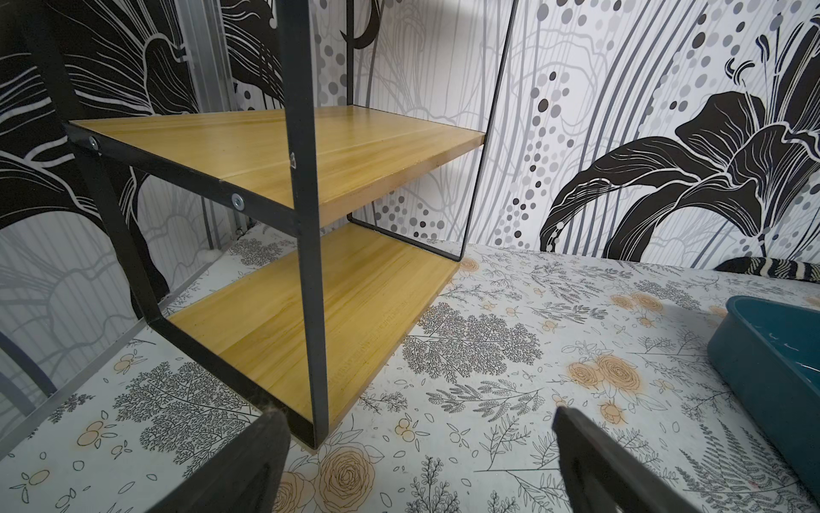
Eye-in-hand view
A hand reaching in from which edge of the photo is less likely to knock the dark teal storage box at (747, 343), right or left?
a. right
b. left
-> b
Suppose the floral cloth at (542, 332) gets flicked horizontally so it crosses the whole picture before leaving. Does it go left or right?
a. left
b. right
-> a
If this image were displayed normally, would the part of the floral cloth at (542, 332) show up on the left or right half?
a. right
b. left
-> a
